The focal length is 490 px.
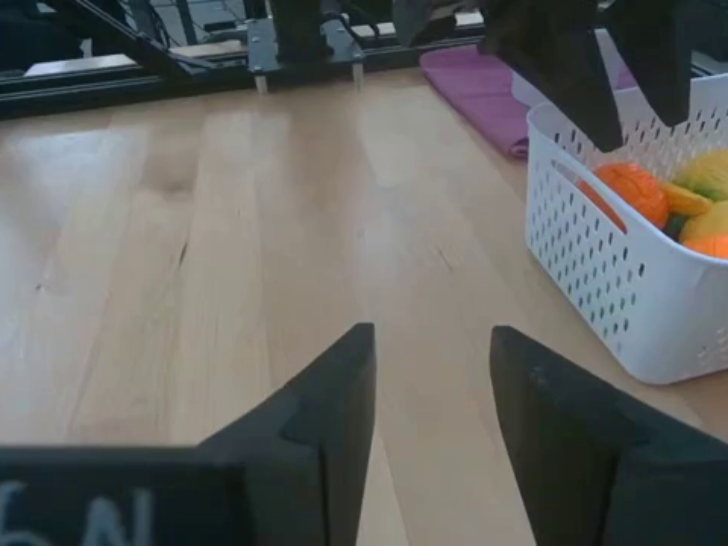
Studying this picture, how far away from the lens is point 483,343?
0.262m

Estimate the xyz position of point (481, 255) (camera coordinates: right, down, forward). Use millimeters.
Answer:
(76, -11, 312)

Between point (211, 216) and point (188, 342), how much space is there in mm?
121

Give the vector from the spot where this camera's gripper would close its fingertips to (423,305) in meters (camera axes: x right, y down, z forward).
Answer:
(0.018, 0.001, 0.175)

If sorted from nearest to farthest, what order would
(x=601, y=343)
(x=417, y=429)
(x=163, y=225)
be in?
(x=417, y=429) < (x=601, y=343) < (x=163, y=225)

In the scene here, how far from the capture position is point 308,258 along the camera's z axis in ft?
1.057

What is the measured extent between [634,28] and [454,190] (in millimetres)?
158

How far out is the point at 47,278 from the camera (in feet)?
1.072

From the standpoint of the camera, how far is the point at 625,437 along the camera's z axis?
59mm

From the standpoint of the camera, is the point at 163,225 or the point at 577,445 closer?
the point at 577,445

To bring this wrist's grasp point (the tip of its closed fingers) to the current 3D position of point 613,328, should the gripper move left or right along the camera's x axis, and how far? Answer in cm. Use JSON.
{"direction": "right", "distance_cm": 10.8}

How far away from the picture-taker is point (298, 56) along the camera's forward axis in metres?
0.537

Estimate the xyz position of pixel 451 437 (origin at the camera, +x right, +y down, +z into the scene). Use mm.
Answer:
(40, 75, 224)

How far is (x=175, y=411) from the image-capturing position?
243mm

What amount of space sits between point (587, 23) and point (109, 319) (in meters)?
0.295

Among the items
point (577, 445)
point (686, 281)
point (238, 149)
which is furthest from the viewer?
point (238, 149)

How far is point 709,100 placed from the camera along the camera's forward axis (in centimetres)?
29.1

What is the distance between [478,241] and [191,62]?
40.1cm

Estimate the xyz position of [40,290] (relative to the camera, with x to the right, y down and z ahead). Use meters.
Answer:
(-0.202, 0.011, 0.318)

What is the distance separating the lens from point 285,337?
0.895ft

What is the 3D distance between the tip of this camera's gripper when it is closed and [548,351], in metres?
0.027

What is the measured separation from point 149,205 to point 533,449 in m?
0.365

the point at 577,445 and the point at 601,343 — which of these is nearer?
the point at 577,445

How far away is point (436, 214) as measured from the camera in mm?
348

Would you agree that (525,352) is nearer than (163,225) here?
Yes

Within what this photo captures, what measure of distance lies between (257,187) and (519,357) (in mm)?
336

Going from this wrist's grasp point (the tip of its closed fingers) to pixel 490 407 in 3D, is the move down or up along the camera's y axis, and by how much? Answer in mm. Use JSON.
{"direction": "down", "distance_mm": 47}
